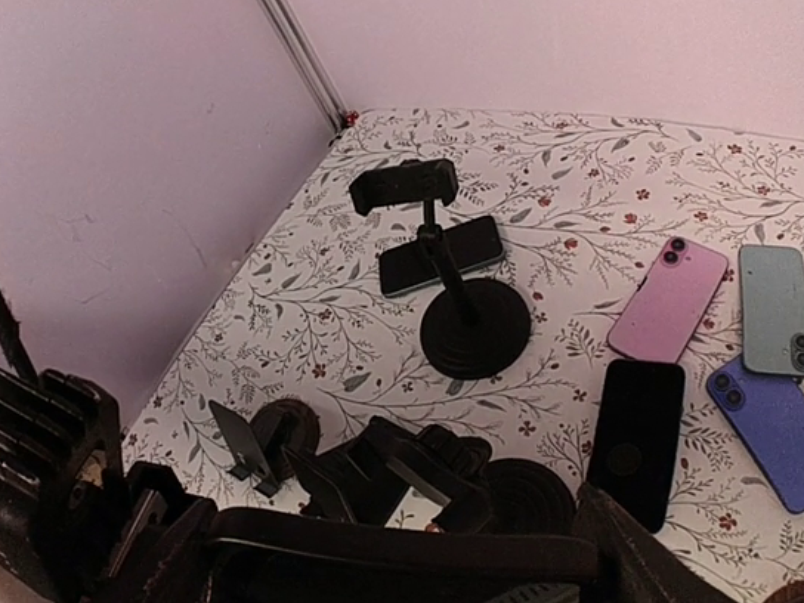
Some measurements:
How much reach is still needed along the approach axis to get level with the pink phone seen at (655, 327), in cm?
About 29.0 cm
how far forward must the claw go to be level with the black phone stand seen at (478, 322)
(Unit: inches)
About 13.9 in
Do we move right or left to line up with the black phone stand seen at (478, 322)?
Right
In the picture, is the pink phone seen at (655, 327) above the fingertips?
Yes
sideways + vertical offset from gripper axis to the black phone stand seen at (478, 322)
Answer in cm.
8.0 cm right, then 16.6 cm down
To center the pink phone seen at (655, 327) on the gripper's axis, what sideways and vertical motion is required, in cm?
23.6 cm right, then 13.8 cm down
